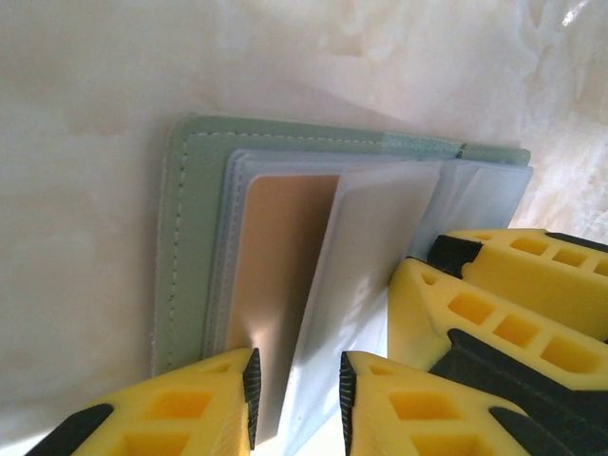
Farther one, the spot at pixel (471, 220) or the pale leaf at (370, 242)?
spot at pixel (471, 220)
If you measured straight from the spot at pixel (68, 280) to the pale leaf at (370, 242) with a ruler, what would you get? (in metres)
0.074
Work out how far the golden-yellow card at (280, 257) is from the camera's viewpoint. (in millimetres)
89
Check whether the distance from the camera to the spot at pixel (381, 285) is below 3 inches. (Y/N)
N.
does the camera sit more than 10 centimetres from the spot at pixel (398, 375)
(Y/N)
N.
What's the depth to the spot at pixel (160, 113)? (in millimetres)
67
